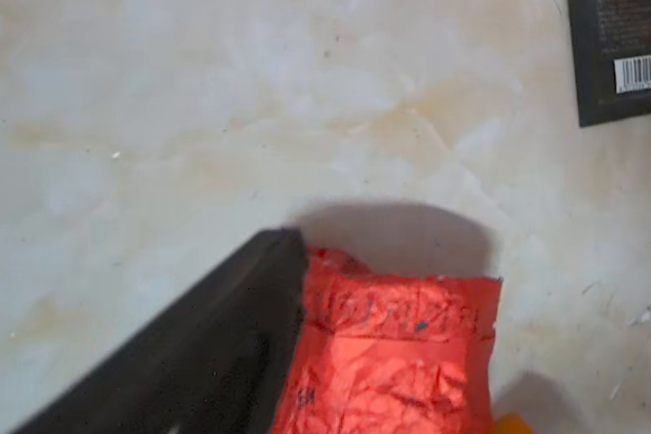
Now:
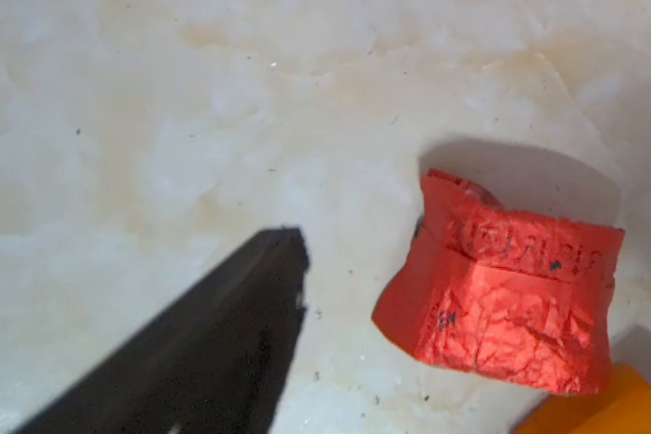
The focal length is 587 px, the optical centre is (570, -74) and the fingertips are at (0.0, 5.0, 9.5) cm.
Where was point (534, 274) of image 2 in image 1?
[399, 338]
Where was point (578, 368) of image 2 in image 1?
[450, 428]
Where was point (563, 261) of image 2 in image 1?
[430, 320]
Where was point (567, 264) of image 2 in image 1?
[434, 323]
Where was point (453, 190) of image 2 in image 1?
[313, 261]
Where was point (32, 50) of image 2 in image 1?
out of view
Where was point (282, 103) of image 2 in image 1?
[126, 194]
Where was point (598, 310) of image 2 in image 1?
[474, 364]
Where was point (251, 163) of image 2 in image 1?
[93, 261]
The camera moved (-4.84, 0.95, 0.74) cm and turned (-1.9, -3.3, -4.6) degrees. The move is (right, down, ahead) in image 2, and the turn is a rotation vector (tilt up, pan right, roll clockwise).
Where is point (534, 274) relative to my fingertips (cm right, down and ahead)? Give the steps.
Match in image 1: (399, 338)
Lens distortion: small
Corrected for the turn = (399, 338) rotated by (1.9, 3.3, 4.6) degrees = (408, 290)
Parallax in x = 408 − 534 = -126 px
Pixels from centre = 408 − 570 = -162 px
Depth = (focal length × move right − pixels from centre × move ahead) / parallax = (587 × (-4.84) − (-162) × 0.74) / (-126) = (-2841.08 − (-119.88)) / (-126) = -2721.2 / (-126) = 21.6 cm
Right of the camera ≈ -1.3 cm
Down from the camera ≈ 12.0 cm
Offset = (right, down, depth) − fingertips = (-1.3, 12.0, 21.6) − (0.0, 5.0, 9.5) = (-1.3, 7.0, 12.1) cm
Would closing now pinch that exact spot? no
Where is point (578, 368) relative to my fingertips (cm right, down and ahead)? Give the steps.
Match in image 1: (450, 428)
Lens distortion: small
Corrected for the turn = (450, 428) rotated by (1.9, 3.3, 4.6) degrees = (450, 380)
Parallax in x = 450 − 578 = -128 px
Pixels from centre = 450 − 570 = -120 px
Depth = (focal length × move right − pixels from centre × move ahead) / parallax = (587 × (-4.84) − (-120) × 0.74) / (-128) = (-2841.08 − (-88.8)) / (-128) = -2752.28 / (-128) = 21.5 cm
Right of the camera ≈ 0.3 cm
Down from the camera ≈ 15.2 cm
Offset = (right, down, depth) − fingertips = (0.3, 15.2, 21.5) − (0.0, 5.0, 9.5) = (0.3, 10.2, 12.0) cm
Would closing now pinch that exact spot? no
